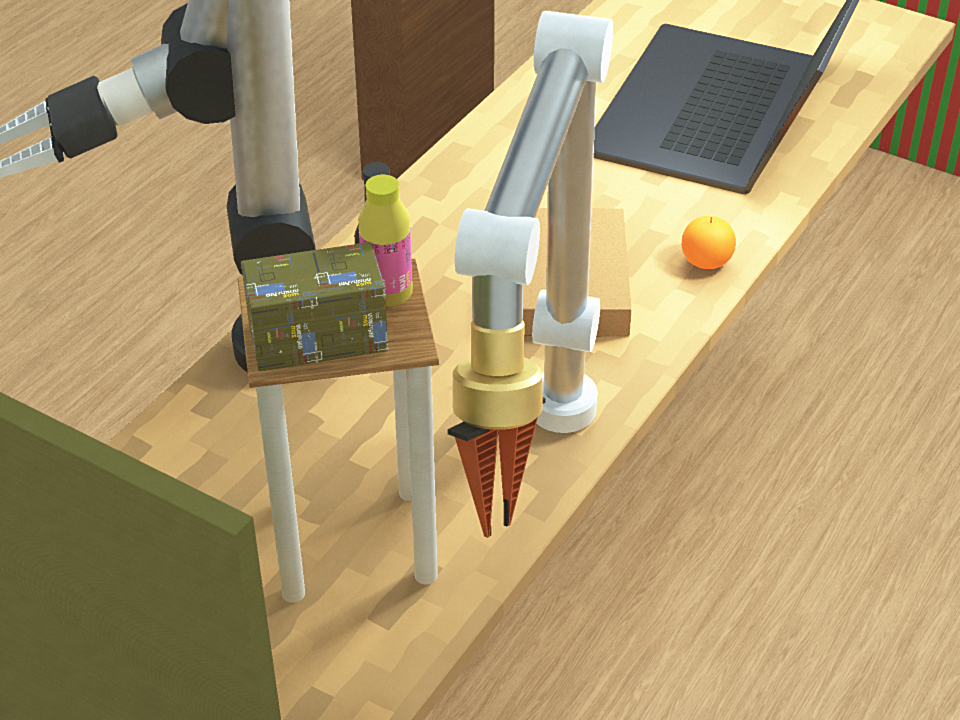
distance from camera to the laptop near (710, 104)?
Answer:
approx. 238 cm
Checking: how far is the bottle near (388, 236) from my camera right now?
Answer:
approx. 154 cm
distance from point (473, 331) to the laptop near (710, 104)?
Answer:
approx. 98 cm
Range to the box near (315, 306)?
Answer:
approx. 149 cm
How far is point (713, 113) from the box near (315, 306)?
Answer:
approx. 103 cm
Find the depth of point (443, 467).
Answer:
approx. 188 cm
